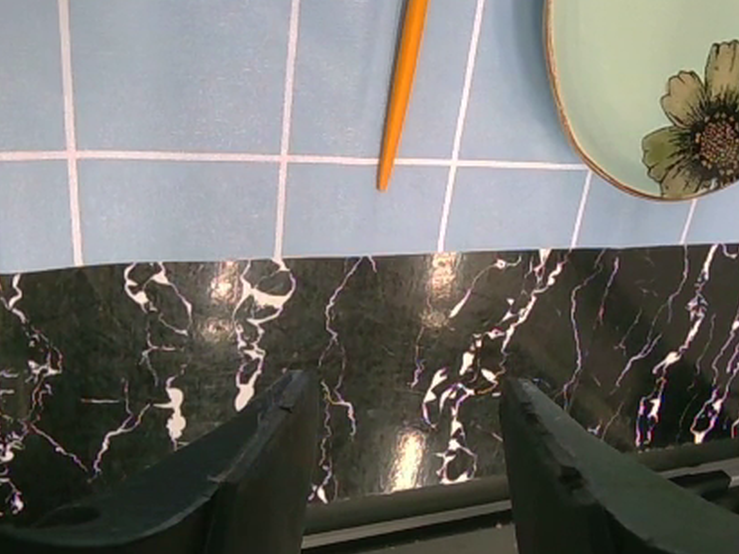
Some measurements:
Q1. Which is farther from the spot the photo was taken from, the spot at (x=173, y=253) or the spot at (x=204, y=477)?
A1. The spot at (x=173, y=253).

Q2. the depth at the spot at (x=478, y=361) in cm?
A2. 39.7 cm.

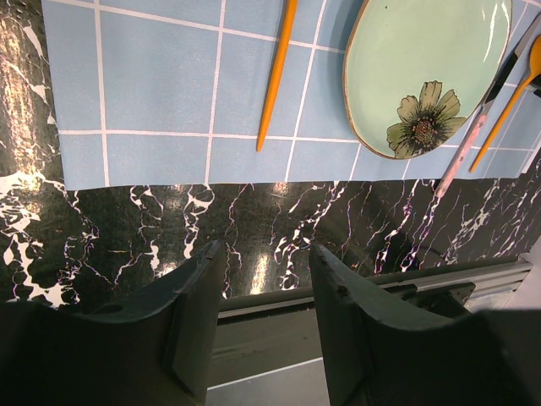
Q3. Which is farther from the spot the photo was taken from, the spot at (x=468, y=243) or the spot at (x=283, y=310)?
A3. The spot at (x=468, y=243).

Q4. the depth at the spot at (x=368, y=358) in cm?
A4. 6.6 cm.

